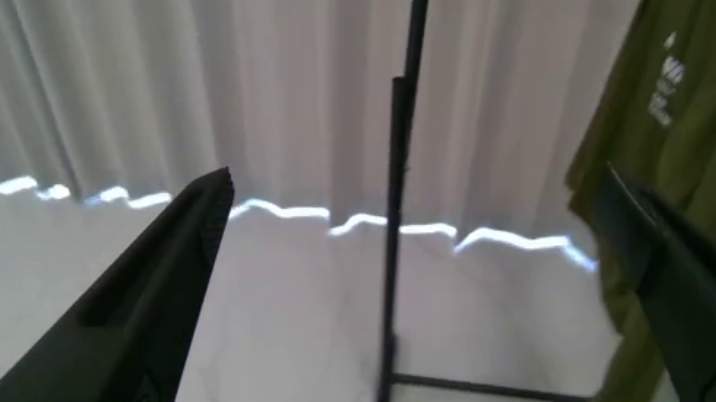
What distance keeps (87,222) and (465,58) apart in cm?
128.0

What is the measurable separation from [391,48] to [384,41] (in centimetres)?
2.8

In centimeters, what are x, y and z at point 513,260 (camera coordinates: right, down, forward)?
(48.3, 18.5, 145.2)

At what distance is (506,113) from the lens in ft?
4.323

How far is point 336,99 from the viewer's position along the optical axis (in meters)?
1.357

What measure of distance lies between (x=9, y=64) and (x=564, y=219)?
1.761 meters

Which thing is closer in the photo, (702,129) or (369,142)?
(702,129)

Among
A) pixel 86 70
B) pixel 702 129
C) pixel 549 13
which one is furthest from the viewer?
pixel 86 70

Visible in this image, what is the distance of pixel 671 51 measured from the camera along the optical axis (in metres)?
0.566

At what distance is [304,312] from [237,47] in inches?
30.05

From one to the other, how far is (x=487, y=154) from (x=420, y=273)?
406mm

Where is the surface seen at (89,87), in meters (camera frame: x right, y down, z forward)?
(-0.816, -0.345, 1.451)

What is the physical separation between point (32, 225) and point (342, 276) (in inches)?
39.71

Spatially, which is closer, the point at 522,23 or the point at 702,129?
the point at 702,129

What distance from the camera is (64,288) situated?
4.307 feet

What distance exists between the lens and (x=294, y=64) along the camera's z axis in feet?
4.375

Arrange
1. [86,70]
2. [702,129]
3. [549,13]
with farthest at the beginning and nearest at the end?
[86,70]
[549,13]
[702,129]

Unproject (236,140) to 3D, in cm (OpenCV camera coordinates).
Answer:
(-38.2, -19.2, 150.2)

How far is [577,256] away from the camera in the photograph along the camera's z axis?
145.6 centimetres

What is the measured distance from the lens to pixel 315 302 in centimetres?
130.0

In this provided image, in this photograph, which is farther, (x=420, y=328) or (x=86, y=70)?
(x=86, y=70)

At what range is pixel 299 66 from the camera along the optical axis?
4.376 ft

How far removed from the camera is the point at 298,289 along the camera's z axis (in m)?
1.337
